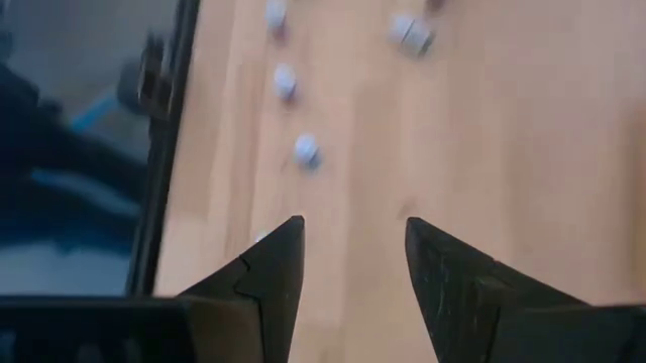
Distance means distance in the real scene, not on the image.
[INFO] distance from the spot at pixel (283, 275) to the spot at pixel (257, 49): 13.4 in
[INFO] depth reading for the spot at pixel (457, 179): 11.6 in
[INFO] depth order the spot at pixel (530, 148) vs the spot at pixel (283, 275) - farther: The spot at pixel (530, 148)
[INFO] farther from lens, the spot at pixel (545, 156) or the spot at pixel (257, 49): The spot at pixel (257, 49)
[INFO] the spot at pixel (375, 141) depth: 12.5 in
